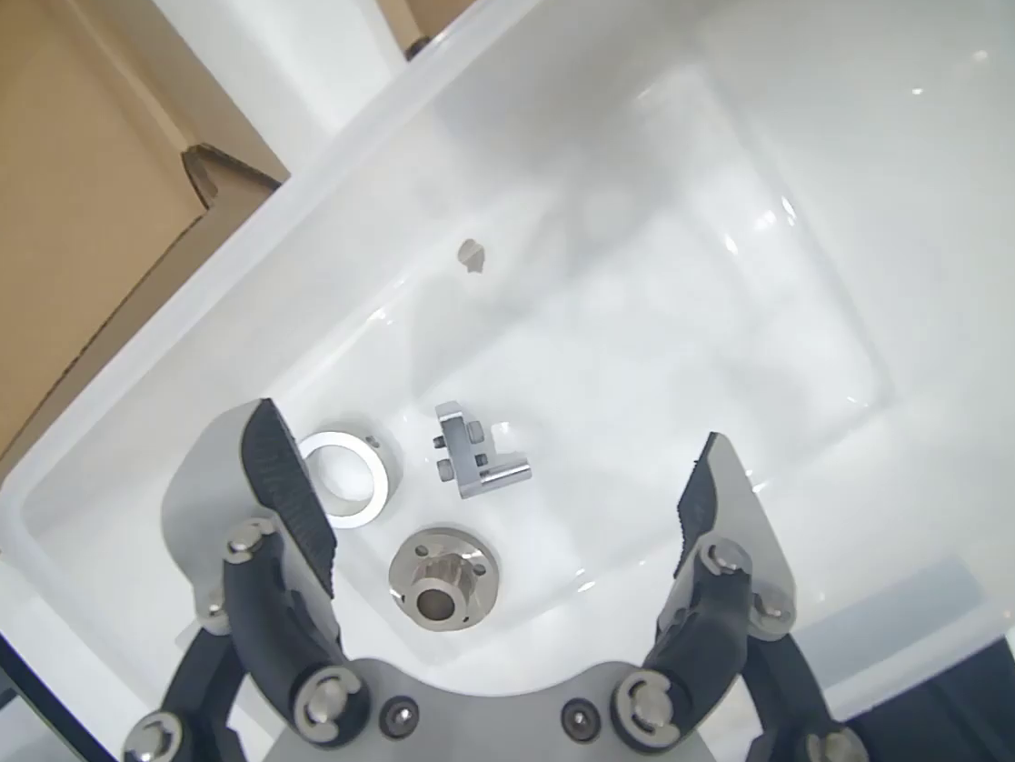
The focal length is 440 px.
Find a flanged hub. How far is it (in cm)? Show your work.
Pixel: (444, 579)
Edge pixels: (406, 540), (483, 617)
Size in pixels = sqrt((483 - 406)**2 + (617 - 540)**2) = 109 px
Real size ~ 5.3 cm
Distance from the camera = focal length * real size / size in pixels = 440 * 5.3 / 109 = 21.4 cm
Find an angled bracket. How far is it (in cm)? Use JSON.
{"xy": [478, 459], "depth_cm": 18.9}
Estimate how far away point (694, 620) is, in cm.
7.4
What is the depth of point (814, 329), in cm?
17.2
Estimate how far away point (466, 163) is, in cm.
16.4
